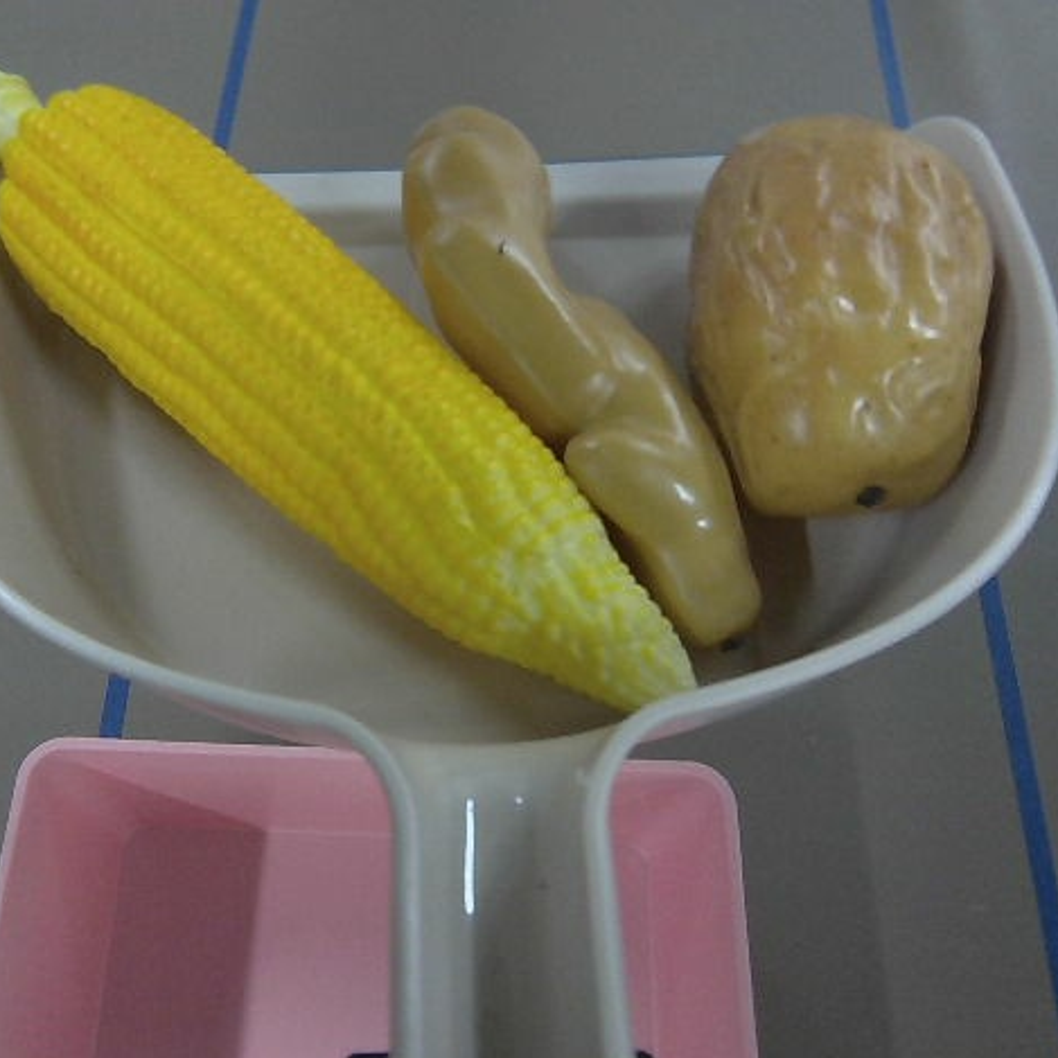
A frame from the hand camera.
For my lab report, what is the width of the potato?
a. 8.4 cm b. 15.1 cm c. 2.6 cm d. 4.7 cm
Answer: d
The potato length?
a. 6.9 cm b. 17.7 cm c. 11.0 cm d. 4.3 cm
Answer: a
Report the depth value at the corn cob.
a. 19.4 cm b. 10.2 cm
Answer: a
